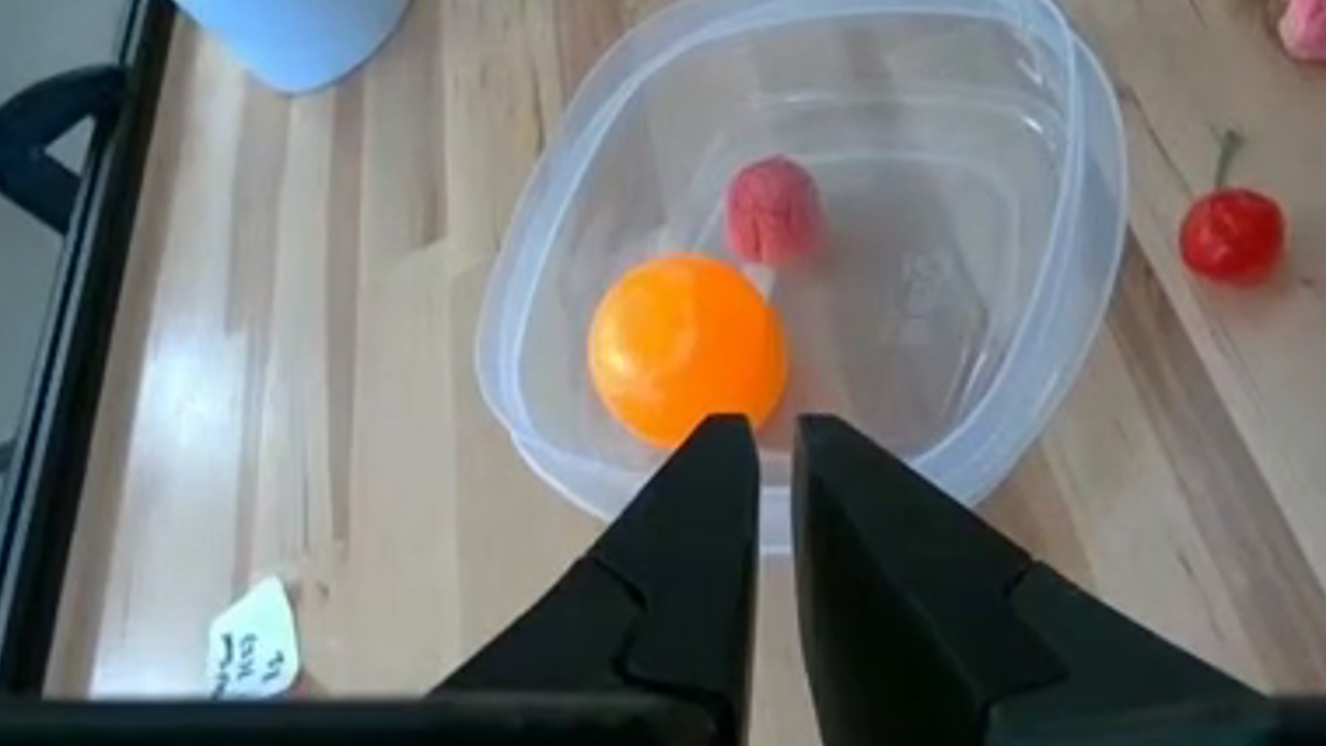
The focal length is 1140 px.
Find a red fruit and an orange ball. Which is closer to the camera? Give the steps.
Red fruit: at (774, 225), depth ~ 34.4 cm
Orange ball: at (683, 341), depth ~ 29.5 cm
Comparison: 29.5 < 34.4
Closer to the camera: orange ball
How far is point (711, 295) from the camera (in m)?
0.301
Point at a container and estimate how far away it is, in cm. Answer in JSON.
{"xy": [907, 75], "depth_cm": 36.3}
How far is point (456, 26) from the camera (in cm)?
50.2
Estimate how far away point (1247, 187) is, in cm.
28.9
